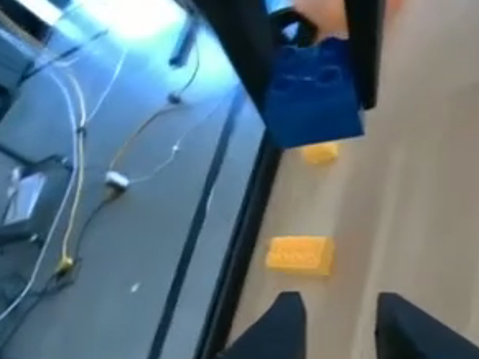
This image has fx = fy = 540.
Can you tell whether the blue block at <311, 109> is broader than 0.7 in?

yes

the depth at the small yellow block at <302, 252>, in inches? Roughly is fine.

around 20 in

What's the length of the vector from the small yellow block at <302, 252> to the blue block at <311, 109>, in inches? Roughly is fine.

around 13 in

